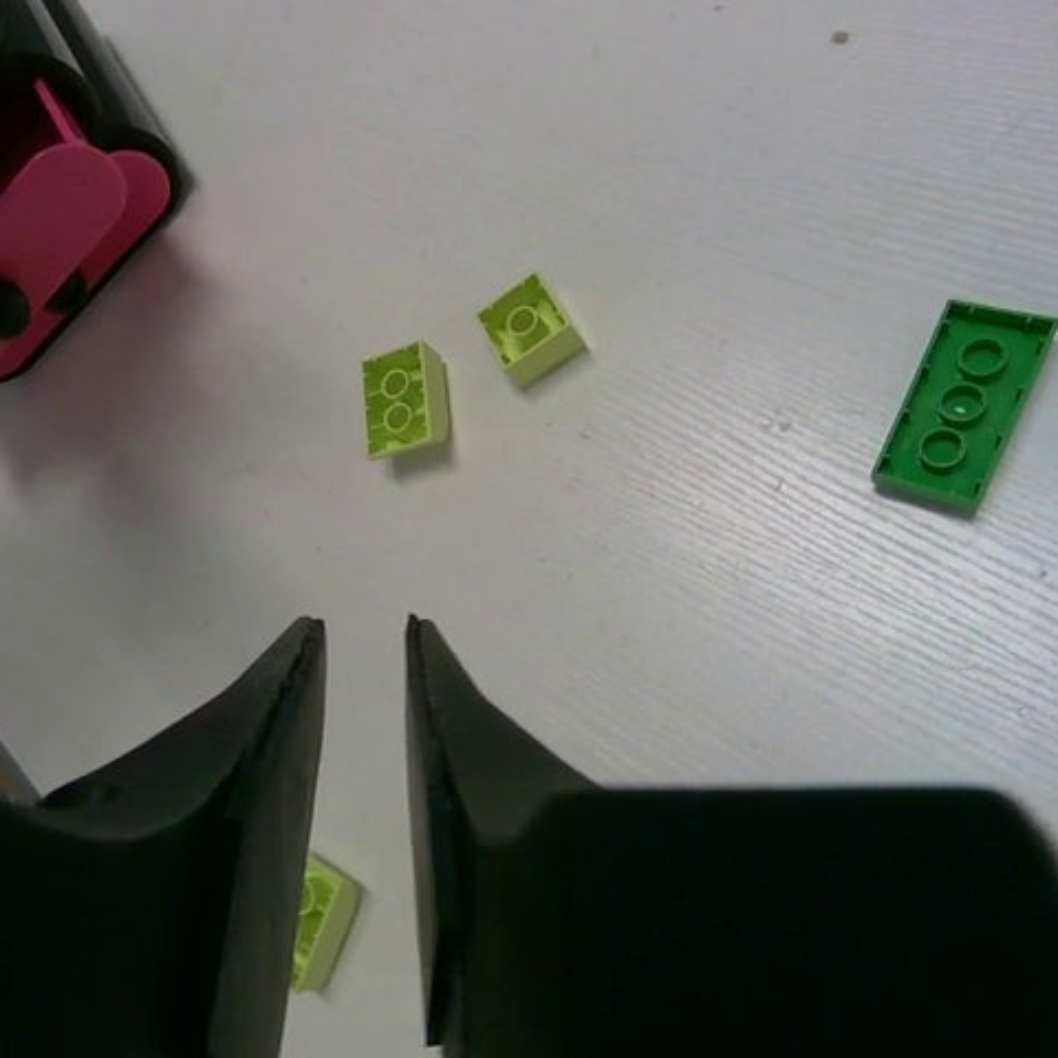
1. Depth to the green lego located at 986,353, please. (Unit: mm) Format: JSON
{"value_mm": 276}
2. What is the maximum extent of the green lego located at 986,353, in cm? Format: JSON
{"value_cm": 6.5}
